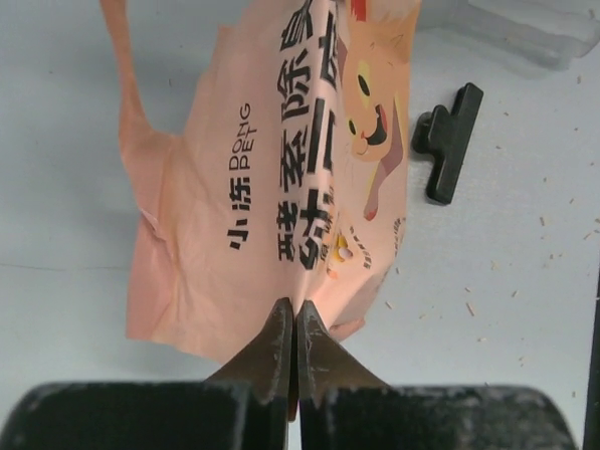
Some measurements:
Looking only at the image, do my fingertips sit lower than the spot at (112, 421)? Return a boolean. false
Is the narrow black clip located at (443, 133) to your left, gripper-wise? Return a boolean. false
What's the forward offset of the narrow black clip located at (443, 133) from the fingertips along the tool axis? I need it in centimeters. 18.3 centimeters
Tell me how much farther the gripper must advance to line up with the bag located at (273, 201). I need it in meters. 0.033 meters
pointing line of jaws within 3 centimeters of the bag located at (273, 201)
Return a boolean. true
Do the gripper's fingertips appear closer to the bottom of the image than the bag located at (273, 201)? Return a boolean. true
